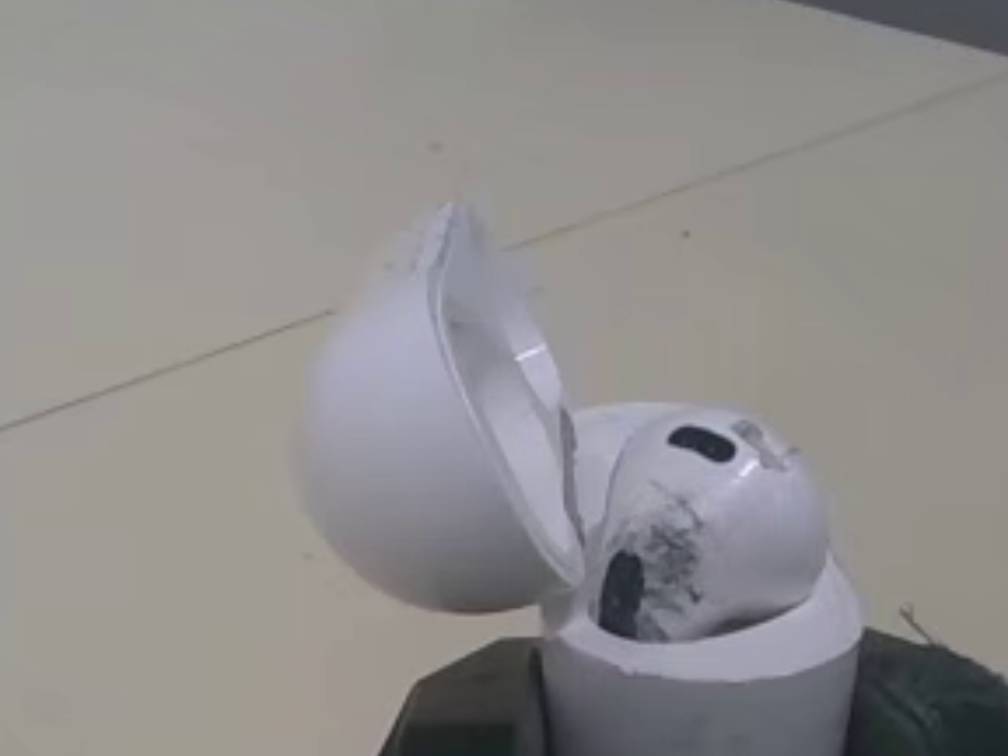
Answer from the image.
width of the earbud at x=705, y=547 in millimeters?
14 millimetres
Length of the straight line joining the earbud at x=705, y=547 and the lid at x=432, y=446 in millimeters?
17 millimetres
How far does the camera sit from the lid?
A: 42 millimetres B: 77 millimetres
B
